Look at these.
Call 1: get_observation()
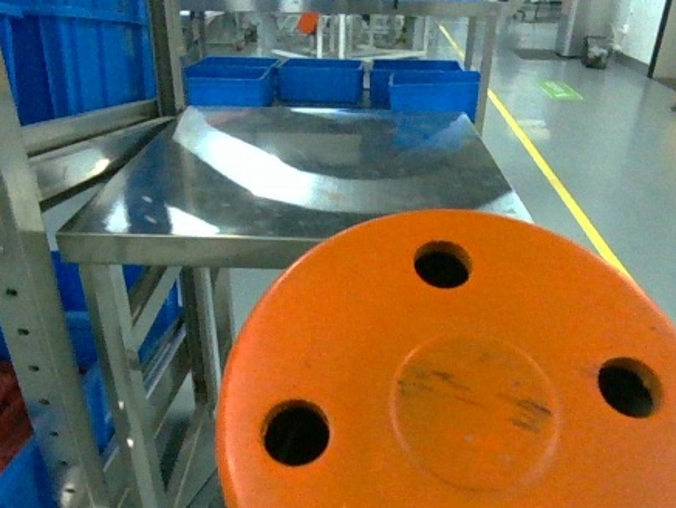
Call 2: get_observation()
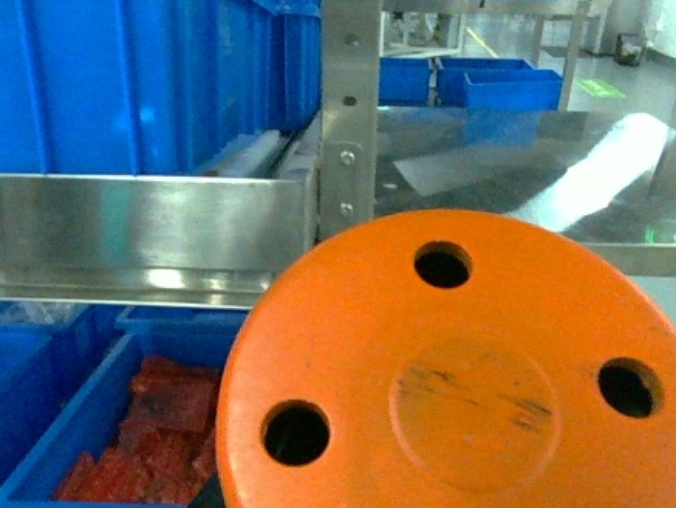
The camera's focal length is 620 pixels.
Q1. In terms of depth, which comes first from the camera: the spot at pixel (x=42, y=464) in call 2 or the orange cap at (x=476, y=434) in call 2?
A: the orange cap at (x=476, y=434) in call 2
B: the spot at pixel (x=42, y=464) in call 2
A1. A

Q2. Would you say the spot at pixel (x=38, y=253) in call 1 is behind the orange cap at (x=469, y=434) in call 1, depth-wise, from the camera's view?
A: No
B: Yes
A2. B

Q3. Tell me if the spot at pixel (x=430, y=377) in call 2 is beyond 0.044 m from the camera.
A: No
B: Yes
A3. B

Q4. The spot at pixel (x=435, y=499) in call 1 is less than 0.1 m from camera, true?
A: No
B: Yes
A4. B

